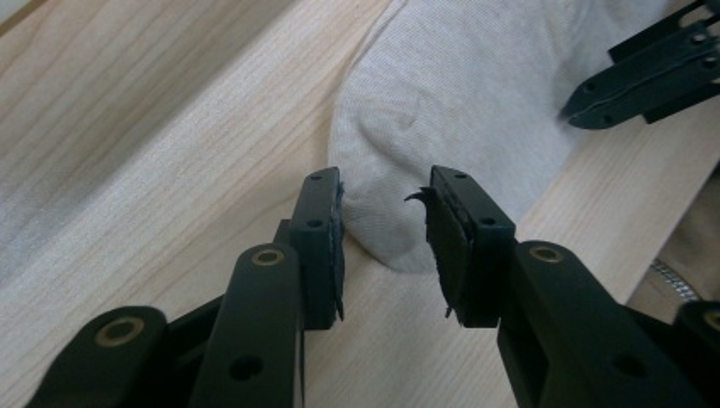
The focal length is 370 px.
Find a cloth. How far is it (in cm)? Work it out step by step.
Position in the image: (469, 68)
Endpoints: (370, 31), (565, 159)
Size in the image = √((565 - 370)² + (159 - 31)²) = 233 px
Real size ≈ 8.8 cm
Depth = focal length × real size / size in the image = 370 × 8.8 / 233 = 14.0 cm
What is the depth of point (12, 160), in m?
0.097
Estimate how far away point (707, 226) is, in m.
0.195
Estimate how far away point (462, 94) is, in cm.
12.8
